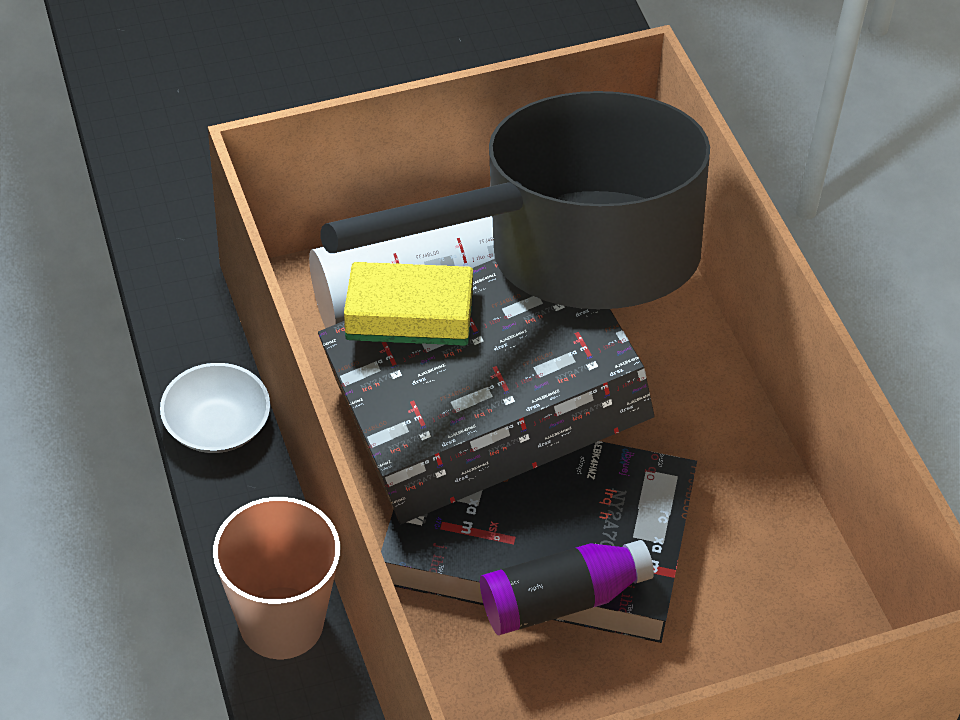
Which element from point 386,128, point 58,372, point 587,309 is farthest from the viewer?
point 58,372

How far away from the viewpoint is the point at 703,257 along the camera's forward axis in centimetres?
183.2

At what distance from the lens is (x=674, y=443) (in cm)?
173.5

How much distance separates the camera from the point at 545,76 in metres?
1.781

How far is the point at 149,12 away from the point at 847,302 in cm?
108.6

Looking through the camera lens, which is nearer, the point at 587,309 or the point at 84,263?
the point at 587,309

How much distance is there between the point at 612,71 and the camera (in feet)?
5.923

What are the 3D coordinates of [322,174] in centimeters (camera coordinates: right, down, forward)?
(-13.1, -15.5, 178.0)

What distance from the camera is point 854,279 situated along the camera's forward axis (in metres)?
2.757

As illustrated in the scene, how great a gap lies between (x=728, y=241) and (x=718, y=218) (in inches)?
0.90

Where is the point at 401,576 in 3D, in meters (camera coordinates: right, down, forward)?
(-0.060, 0.165, 1.630)

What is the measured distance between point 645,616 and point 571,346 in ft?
0.699

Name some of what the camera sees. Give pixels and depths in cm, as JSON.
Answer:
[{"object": "sponge", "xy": [409, 303], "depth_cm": 163.9}, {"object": "cup", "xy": [278, 568], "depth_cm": 161.9}]

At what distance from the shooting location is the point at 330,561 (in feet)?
5.139

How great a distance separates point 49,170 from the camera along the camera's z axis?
281.9cm

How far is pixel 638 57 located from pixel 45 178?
48.43 inches

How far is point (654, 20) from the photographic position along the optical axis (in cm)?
304.2

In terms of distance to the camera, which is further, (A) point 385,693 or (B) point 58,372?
(B) point 58,372
